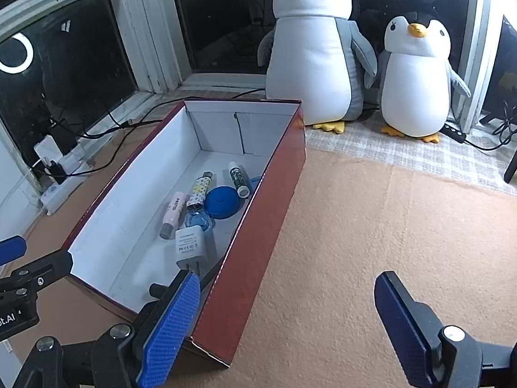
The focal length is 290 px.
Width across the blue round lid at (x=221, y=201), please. 48 mm
